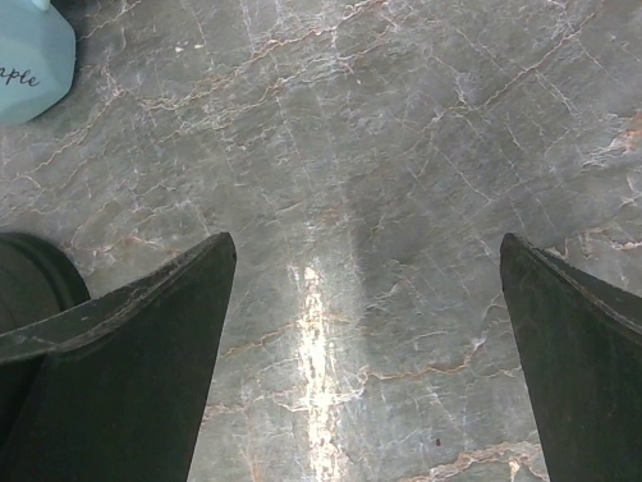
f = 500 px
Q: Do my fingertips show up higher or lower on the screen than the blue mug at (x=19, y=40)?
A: Lower.
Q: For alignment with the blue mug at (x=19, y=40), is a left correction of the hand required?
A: Yes.
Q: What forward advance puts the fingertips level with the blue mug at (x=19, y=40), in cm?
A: 9.9cm.
